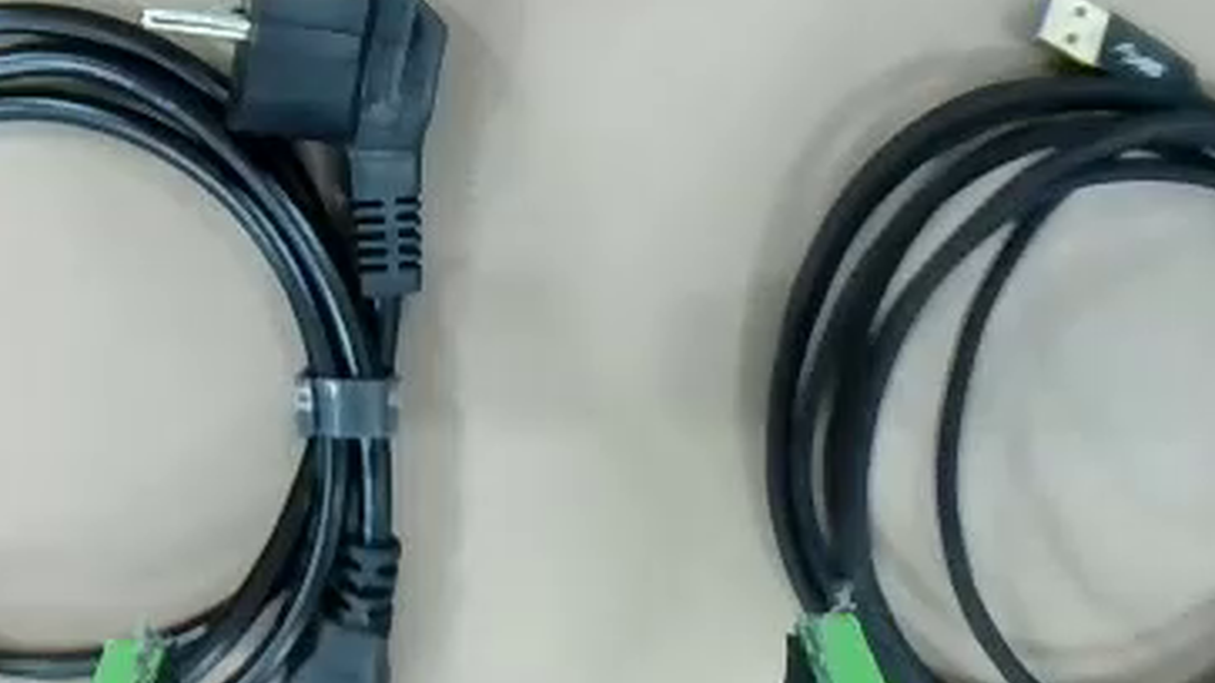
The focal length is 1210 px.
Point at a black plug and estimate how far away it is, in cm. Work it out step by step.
Position in the image: (339, 41)
Edge pixels: (297, 138), (440, 22)
Size in pixels = sqrt((440 - 297)^2 + (138 - 22)^2) = 184 px
Real size: about 3.2 cm
Distance = focal length * real size / size in pixels = 1210 * 3.2 / 184 = 21.0 cm
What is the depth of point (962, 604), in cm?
22.2
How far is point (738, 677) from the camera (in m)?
0.24
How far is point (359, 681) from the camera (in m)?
0.23
